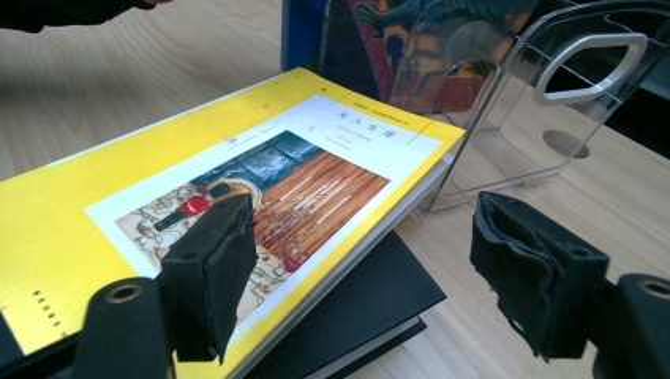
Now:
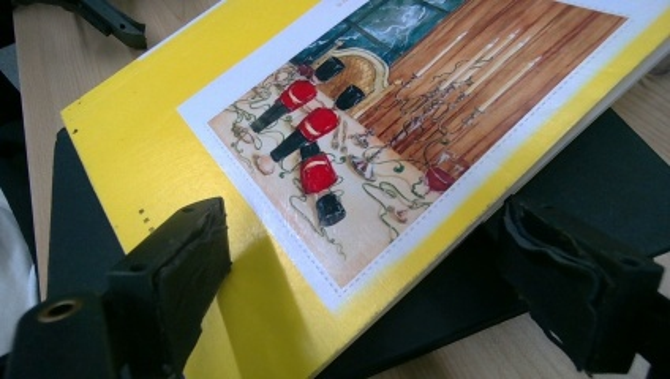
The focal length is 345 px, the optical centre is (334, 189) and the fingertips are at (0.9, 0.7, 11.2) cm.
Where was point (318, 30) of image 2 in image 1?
[213, 163]
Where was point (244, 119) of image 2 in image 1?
[148, 220]
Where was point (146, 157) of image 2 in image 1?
[46, 243]
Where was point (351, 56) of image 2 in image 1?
[236, 183]
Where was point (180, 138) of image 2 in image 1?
[86, 232]
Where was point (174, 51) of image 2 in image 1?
[86, 163]
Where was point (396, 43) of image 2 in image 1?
[267, 178]
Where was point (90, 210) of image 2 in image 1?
out of view
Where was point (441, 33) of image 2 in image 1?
[296, 175]
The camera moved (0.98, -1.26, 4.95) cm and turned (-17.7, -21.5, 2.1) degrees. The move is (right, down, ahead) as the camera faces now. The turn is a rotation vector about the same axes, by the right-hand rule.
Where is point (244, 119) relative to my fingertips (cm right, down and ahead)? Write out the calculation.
Same point in image 1: (148, 220)
Lens distortion: small
Without the rotation = (148, 220) rotated by (17.7, 21.5, -2.1) degrees = (291, 117)
Parallax in x = 291 - 244 = 47 px
Pixels from centre = 291 - 334 = -43 px
Depth = (focal length × move right - pixels from centre × move ahead) / parallax = (345 × 0.98 - (-43) × 4.95) / 47 = (338.1 - (-212.85)) / 47 = 550.95 / 47 = 11.7 cm
Right of the camera = (x - centre x) × depth / focal length = (244 - 334) × 11.7 / 345 = -3.1 cm
Down from the camera = (y - centre y) × depth / focal length = (119 - 189) × 11.7 / 345 = -2.4 cm
From the fingertips = (right, down, depth) - fingertips = (-3.1, -2.4, 11.7) - (0.9, 0.7, 11.2) = (-4.0, -3.1, 0.5) cm
Would closing now pinch that exact spot? no
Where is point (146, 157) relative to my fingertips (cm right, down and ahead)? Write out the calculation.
Same point in image 1: (46, 243)
Lens distortion: small
Without the rotation = (46, 243) rotated by (17.7, 21.5, -2.1) degrees = (220, 141)
Parallax in x = 220 - 146 = 74 px
Pixels from centre = 220 - 334 = -114 px
Depth = (focal length × move right - pixels from centre × move ahead) / parallax = (345 × 0.98 - (-114) × 4.95) / 74 = (338.1 - (-564.3)) / 74 = 902.4 / 74 = 12.2 cm
Right of the camera = (x - centre x) × depth / focal length = (146 - 334) × 12.2 / 345 = -6.6 cm
Down from the camera = (y - centre y) × depth / focal length = (157 - 189) × 12.2 / 345 = -1.1 cm
From the fingertips = (right, down, depth) - fingertips = (-6.6, -1.1, 12.2) - (0.9, 0.7, 11.2) = (-7.5, -1.8, 1.0) cm
Would closing now pinch that exact spot? no
